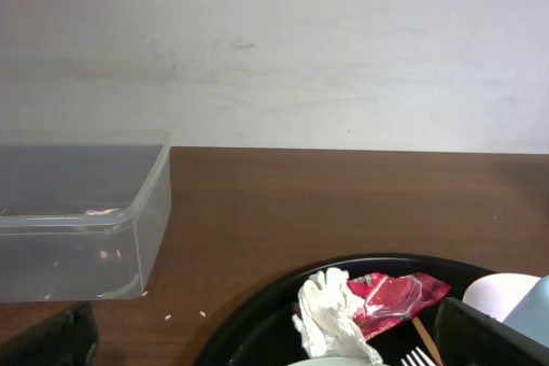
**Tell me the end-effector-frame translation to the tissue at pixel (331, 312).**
49 mm right, 133 mm down, 136 mm forward

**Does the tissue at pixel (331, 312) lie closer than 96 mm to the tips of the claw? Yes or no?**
no

